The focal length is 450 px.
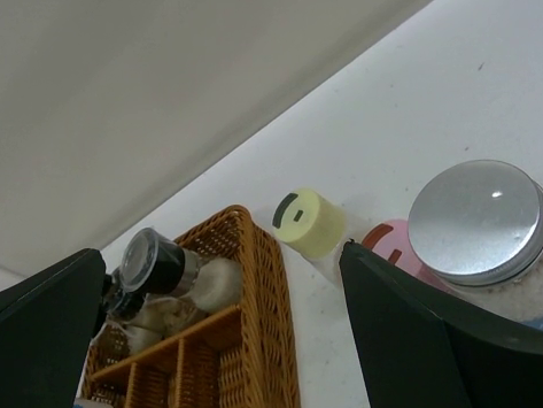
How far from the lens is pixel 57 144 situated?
68.9cm

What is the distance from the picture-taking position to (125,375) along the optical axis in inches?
20.39

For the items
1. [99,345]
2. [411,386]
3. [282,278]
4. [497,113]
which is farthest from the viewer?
[99,345]

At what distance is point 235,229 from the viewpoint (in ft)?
1.682

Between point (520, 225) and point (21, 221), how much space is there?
87.2 centimetres

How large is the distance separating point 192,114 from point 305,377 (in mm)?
415

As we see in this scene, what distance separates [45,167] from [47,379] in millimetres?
713

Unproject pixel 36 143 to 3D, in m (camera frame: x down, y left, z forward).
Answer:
(-0.096, 0.372, 0.684)

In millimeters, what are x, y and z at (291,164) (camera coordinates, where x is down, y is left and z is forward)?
(-48, -23, 561)

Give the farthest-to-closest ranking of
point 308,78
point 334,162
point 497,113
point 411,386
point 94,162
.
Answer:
point 94,162, point 308,78, point 334,162, point 497,113, point 411,386

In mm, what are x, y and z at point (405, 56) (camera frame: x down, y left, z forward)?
(-164, -149, 511)

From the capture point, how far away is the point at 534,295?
0.667 ft

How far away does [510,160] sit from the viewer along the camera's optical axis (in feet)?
1.208

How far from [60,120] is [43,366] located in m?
0.636

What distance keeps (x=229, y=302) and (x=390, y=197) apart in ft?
0.626

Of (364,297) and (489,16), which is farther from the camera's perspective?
(489,16)

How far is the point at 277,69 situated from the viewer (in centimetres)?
61.5

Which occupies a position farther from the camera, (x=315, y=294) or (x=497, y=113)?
(x=315, y=294)

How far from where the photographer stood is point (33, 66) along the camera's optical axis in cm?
57.8

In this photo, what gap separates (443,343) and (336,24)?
55.3 centimetres

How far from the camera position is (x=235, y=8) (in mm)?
542

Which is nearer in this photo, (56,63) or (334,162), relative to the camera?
(334,162)

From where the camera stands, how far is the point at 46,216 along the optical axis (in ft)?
2.714
